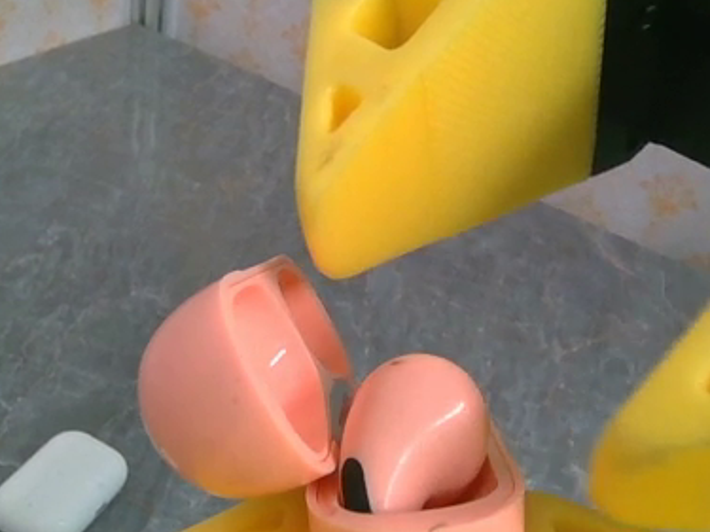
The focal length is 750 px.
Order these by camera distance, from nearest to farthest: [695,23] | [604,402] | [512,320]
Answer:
[695,23]
[604,402]
[512,320]

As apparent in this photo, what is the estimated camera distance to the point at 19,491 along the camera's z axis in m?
0.363

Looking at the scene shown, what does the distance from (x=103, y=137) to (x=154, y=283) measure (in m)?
0.195

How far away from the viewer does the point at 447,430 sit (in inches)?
2.84

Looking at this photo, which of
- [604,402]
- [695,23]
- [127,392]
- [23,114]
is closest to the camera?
[695,23]

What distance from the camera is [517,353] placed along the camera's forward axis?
1.784 ft

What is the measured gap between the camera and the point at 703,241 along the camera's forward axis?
2.391 feet

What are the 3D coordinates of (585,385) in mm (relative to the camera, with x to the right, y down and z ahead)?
(168, 87, 531)

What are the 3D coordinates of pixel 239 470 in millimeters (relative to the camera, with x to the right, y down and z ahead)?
(-10, 18, 68)

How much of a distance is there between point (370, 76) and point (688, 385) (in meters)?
0.050

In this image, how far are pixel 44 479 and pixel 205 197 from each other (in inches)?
11.56

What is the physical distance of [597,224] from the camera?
771 mm

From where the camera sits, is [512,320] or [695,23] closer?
[695,23]

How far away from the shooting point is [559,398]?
514mm

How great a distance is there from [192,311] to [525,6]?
57 mm

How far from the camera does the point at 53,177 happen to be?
59.4cm

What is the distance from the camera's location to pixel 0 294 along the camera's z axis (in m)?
0.486

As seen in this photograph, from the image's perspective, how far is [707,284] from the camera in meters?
0.673

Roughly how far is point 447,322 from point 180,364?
494mm

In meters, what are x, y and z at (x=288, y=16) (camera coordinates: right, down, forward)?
(-0.072, -0.276, 0.825)

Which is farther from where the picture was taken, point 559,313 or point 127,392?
point 559,313

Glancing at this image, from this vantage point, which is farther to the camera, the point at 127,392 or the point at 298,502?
the point at 127,392
